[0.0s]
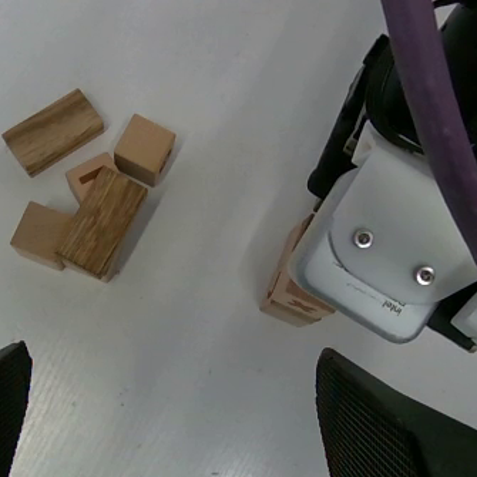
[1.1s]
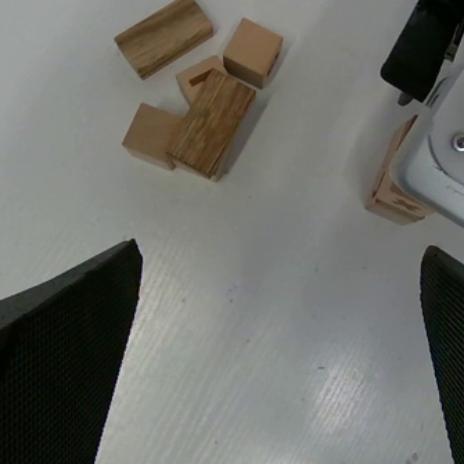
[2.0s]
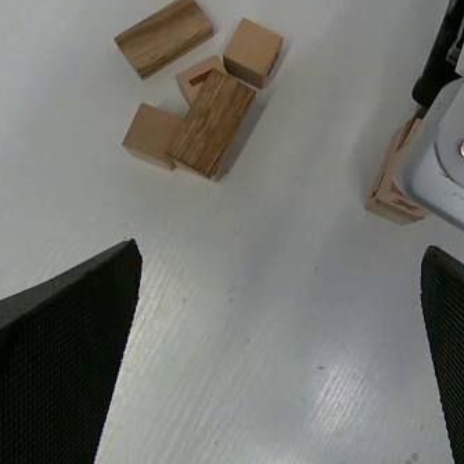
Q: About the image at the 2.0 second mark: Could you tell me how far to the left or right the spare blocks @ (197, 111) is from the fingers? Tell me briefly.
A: Should be 56 mm to the left.
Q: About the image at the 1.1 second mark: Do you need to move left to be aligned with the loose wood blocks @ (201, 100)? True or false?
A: True.
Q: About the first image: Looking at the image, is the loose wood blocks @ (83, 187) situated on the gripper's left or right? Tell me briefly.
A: Left!
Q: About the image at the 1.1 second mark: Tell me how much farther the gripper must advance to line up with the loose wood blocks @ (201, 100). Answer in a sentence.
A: That'd be 166 mm.
